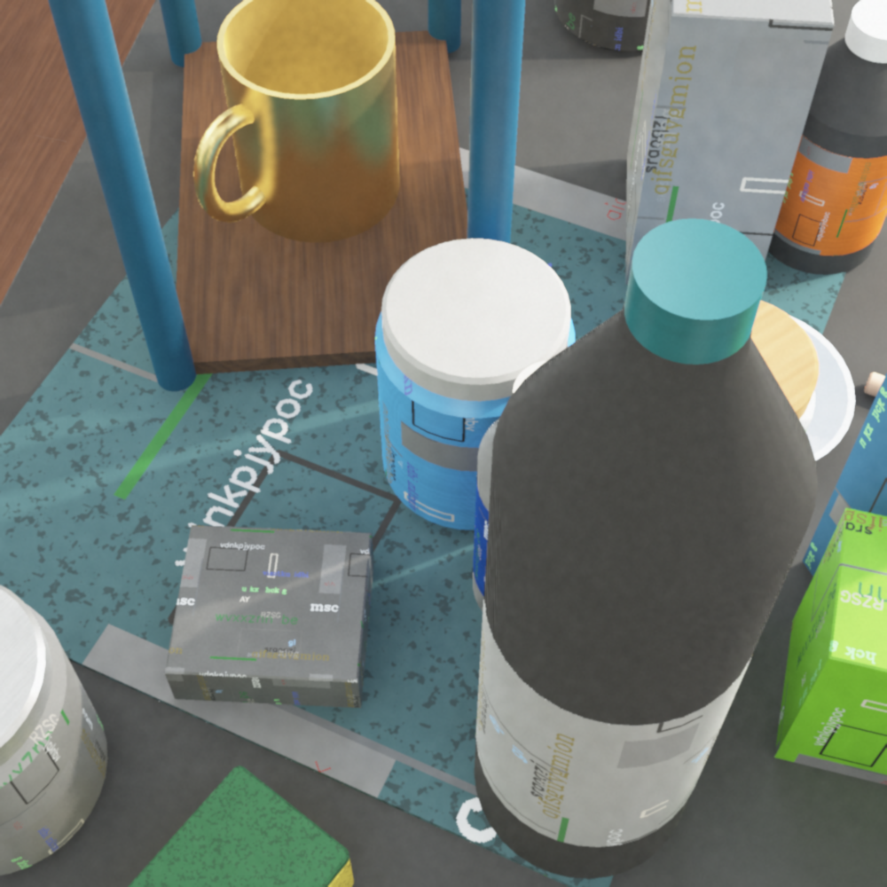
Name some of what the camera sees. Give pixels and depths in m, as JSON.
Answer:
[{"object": "jar", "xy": [459, 363], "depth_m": 0.536}]

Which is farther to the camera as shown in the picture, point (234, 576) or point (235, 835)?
point (234, 576)

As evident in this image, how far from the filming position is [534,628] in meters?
0.384

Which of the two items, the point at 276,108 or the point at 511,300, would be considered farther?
the point at 276,108

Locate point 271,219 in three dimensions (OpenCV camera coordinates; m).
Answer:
(-0.089, -0.117, 0.708)

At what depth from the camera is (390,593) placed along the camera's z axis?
0.607 meters

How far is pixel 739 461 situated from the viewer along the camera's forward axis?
0.329 meters

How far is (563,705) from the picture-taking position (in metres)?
0.409

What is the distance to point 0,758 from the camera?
47.1 centimetres

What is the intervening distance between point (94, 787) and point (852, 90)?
45.3 cm

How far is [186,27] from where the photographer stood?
78.1 centimetres

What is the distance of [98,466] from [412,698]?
19.2 cm

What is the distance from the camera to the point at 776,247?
714mm

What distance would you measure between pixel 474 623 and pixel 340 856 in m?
0.130

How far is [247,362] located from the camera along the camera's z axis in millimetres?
671

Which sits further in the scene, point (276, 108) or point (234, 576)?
point (276, 108)

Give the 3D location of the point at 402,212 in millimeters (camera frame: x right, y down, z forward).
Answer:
(-22, -123, 725)

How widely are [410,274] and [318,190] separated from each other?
14.1 centimetres
